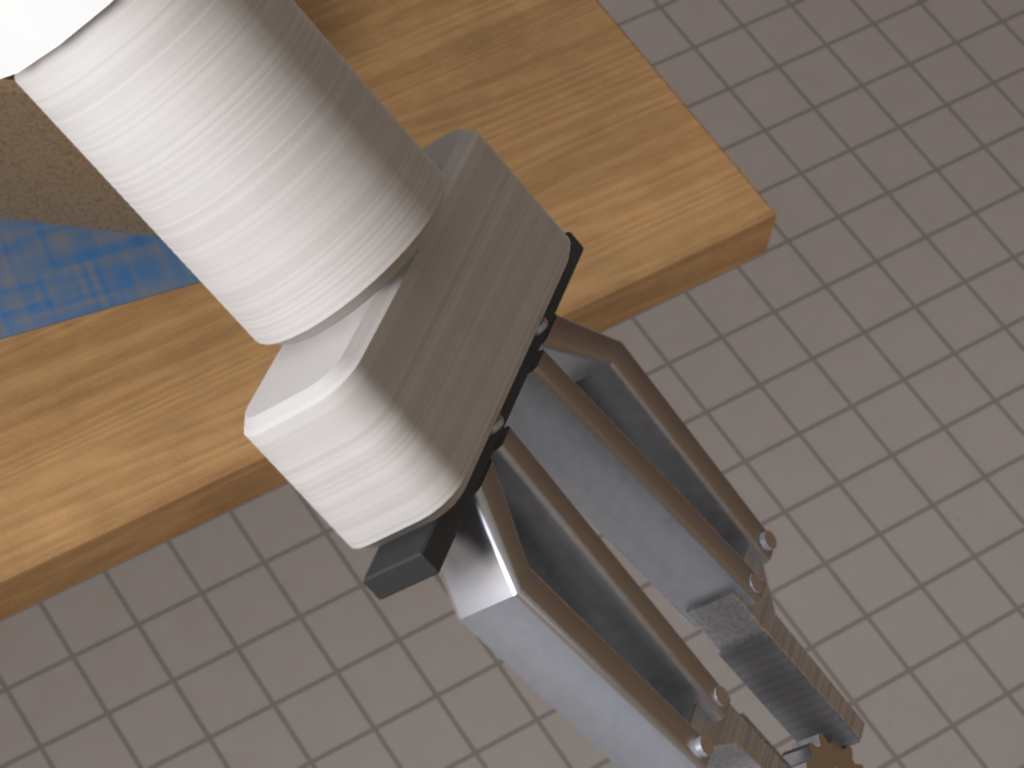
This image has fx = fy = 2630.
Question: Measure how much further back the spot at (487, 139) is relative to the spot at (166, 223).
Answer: 52.4 cm.

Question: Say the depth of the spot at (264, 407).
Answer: 51.7 cm.

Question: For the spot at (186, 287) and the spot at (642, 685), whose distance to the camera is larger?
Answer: The spot at (186, 287).

